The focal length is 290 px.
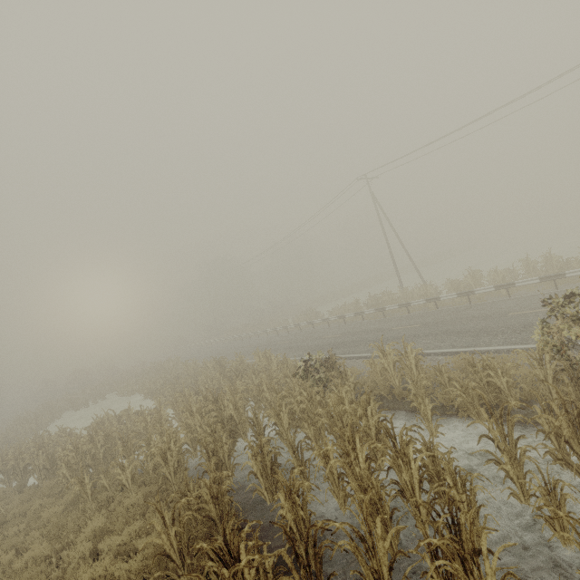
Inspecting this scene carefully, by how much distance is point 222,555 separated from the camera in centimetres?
392

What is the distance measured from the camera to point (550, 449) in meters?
5.00

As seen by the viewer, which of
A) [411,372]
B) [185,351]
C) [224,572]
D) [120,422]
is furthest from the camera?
[185,351]

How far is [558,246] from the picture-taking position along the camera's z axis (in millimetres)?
31969

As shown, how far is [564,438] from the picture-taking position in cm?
488

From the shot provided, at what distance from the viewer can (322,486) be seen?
7094mm

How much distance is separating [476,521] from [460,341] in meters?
8.61

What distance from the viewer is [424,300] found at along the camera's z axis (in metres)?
19.3

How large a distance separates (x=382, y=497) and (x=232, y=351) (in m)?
27.4

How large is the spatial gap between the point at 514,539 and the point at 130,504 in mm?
8967

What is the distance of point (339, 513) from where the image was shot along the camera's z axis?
6.11 m

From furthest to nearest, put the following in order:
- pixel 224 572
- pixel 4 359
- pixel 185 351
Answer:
pixel 4 359 → pixel 185 351 → pixel 224 572

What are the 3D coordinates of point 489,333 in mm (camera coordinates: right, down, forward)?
(8016, 1727, 11633)

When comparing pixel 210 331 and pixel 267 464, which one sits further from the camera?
pixel 210 331

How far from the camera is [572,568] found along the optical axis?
3.96 meters

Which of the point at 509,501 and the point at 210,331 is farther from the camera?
the point at 210,331

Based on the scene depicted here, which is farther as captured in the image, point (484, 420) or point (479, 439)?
point (484, 420)

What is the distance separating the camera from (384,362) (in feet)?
32.1

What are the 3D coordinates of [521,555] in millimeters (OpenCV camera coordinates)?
(3425, 3934, 4289)
